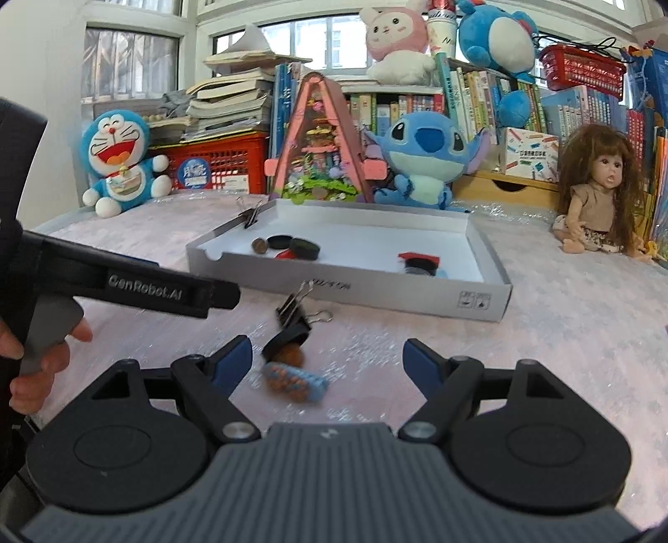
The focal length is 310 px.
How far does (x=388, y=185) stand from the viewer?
1.726ft

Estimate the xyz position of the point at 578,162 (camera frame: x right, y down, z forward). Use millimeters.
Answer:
(428, -178, 386)

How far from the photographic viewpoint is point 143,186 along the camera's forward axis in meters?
0.619

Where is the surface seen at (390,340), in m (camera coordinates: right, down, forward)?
(0.044, 0.054, 0.221)

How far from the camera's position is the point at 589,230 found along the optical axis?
40.6cm

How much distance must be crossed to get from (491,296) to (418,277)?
0.207ft

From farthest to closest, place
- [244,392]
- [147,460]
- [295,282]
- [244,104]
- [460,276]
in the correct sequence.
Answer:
[244,104], [460,276], [295,282], [244,392], [147,460]

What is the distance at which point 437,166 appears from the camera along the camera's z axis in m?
0.455

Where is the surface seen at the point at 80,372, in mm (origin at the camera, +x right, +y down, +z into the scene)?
(-184, 78, 165)

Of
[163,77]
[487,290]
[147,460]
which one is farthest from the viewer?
[163,77]

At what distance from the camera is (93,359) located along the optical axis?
0.586 feet

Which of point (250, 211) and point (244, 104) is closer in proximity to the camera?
point (250, 211)

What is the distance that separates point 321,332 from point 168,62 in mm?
1003

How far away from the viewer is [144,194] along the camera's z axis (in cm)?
62.8

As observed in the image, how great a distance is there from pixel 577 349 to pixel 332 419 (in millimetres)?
207

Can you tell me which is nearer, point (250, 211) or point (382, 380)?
point (382, 380)

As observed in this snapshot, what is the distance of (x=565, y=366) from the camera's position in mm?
177

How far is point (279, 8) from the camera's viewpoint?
679 millimetres

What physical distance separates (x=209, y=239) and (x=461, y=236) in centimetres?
33.9

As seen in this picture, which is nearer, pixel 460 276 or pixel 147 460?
pixel 147 460

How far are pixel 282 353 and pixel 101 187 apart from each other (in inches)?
26.04

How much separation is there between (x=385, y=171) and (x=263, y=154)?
0.895 ft

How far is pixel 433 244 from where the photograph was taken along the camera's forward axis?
389 mm
